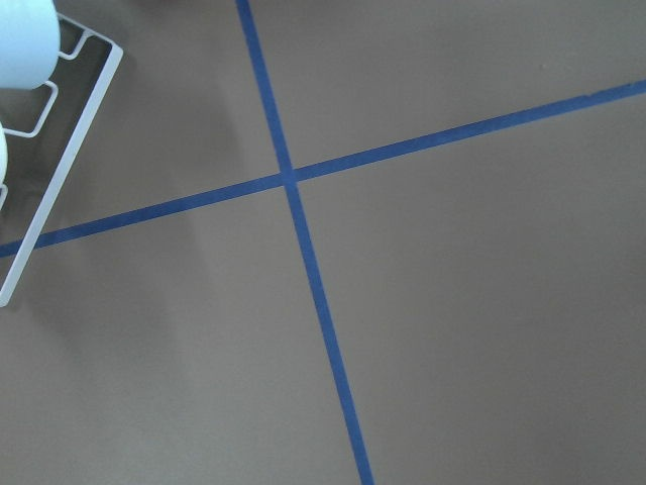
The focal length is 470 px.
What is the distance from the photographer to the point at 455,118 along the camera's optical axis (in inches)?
13.96

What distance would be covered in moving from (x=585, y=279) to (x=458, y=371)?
0.119 metres

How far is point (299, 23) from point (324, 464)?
1.118 ft

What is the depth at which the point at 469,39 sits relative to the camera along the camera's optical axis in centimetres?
35.1

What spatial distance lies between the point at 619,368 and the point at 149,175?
1.282ft

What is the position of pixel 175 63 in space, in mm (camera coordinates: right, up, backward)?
(-114, 139, -359)

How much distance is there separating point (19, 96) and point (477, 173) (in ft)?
1.170

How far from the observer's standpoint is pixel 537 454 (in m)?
0.364

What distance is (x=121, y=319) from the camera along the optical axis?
0.370 m

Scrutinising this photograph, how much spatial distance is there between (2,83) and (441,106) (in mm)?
287

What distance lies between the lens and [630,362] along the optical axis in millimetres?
358

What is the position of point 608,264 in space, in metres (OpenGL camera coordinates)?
(0.216, -0.014, -0.355)

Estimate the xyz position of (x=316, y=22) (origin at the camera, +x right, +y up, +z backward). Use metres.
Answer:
(-0.005, 0.168, -0.354)

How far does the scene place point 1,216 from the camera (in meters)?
0.367

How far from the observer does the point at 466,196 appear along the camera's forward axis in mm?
357

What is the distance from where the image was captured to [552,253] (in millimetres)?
357

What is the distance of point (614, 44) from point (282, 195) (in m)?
0.273

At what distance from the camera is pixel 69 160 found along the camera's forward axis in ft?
1.182
